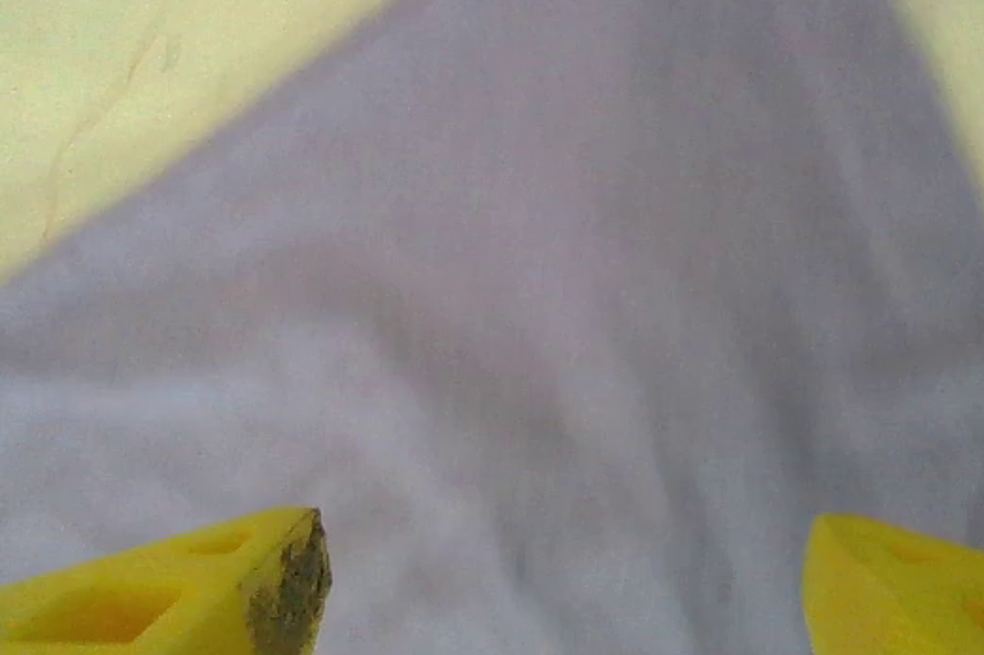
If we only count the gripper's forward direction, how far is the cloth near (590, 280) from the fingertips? 3.8 inches along the approach axis.
